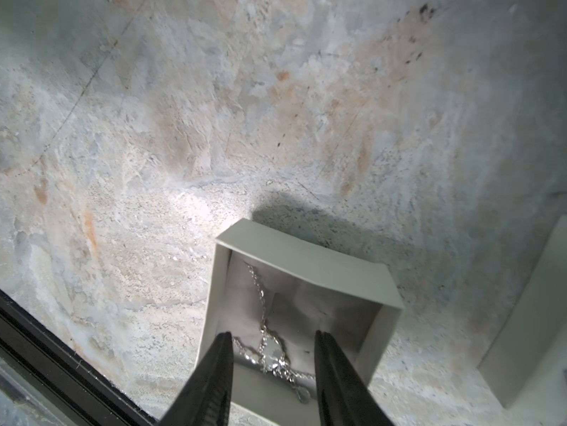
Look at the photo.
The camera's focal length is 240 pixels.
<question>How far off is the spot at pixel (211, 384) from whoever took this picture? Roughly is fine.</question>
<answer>~7 cm</answer>
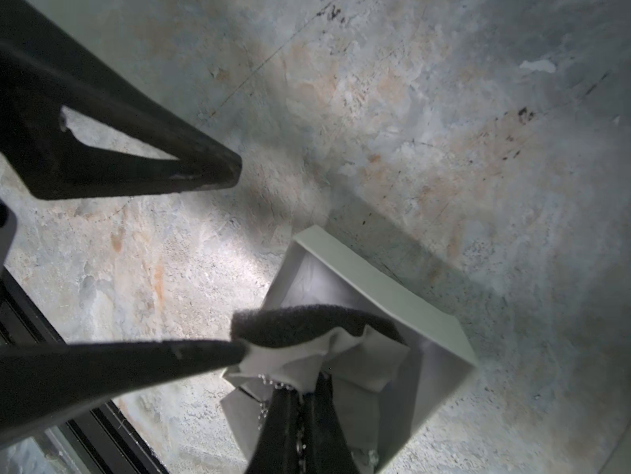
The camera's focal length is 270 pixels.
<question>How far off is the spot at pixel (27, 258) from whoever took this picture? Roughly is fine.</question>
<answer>~19 cm</answer>
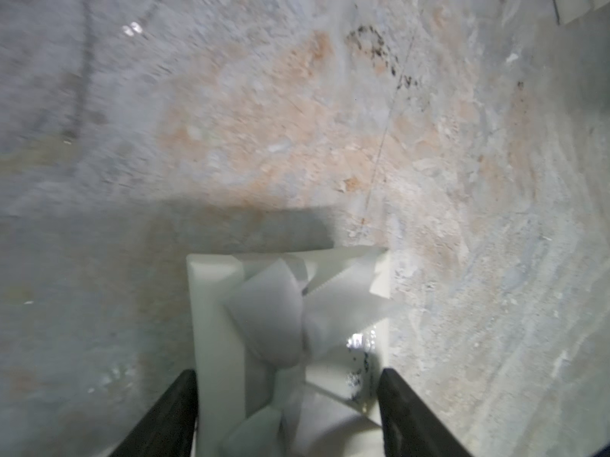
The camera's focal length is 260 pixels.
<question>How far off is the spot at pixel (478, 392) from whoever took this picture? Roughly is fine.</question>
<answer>~17 cm</answer>
